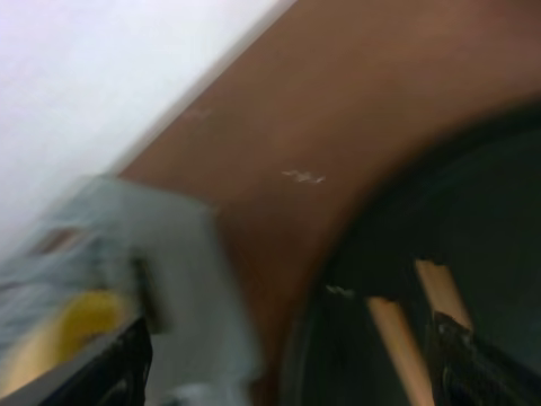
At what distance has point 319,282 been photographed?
0.252 m

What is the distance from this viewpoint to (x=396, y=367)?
0.222 m

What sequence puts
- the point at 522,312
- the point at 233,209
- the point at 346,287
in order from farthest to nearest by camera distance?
1. the point at 233,209
2. the point at 346,287
3. the point at 522,312

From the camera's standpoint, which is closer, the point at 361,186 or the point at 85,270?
the point at 361,186

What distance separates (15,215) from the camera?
1.454ft

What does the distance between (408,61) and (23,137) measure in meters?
0.362

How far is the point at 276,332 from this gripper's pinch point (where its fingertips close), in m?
0.191

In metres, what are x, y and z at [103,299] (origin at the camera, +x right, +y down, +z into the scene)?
(-0.100, 0.058, 0.224)

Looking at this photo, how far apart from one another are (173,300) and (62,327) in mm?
65

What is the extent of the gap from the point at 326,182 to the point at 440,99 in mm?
99

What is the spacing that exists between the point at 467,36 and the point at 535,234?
14.4cm

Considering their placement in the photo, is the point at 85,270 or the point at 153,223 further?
the point at 85,270

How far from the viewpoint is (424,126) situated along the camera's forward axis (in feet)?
0.820

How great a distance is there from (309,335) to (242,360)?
5.5cm

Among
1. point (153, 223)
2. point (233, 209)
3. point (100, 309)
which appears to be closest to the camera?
point (100, 309)

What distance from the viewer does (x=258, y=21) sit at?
1.203ft

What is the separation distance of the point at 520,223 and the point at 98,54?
0.356 meters

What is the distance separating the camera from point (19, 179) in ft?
1.336

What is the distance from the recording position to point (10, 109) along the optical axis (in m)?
0.344

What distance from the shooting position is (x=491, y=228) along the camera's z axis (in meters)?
0.210

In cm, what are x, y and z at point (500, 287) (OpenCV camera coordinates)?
(13.2, 4.8, 20.1)

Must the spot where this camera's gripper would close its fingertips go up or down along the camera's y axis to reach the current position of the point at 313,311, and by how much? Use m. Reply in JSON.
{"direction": "down", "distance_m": 0.041}

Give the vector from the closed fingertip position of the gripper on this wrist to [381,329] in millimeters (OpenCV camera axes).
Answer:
(67, 48, 136)

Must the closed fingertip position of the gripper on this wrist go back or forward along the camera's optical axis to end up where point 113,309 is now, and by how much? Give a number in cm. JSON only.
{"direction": "forward", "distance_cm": 12.5}

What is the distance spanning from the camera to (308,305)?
251 mm

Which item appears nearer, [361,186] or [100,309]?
[100,309]

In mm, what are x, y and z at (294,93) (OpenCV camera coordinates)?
(22, -96, 320)
